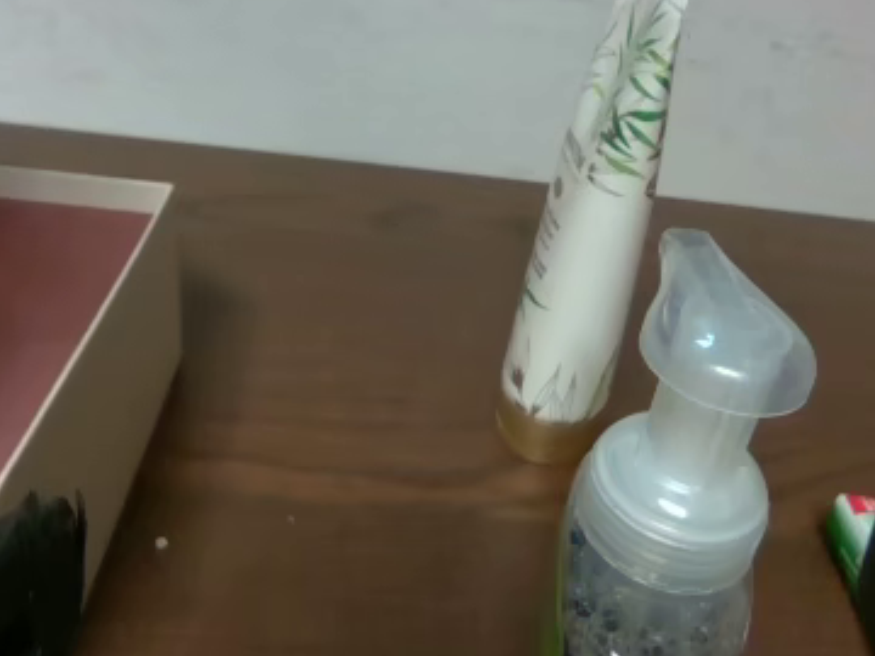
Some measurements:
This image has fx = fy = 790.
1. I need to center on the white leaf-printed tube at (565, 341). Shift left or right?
Right
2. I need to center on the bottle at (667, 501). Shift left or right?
Right
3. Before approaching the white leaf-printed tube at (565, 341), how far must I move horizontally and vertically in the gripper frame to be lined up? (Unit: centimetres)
Right by 3.8 centimetres, down by 8.5 centimetres
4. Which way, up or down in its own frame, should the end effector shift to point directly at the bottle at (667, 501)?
Down
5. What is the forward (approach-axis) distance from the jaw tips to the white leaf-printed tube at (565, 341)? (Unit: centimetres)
~21.0 centimetres
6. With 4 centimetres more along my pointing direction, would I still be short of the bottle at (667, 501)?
Yep
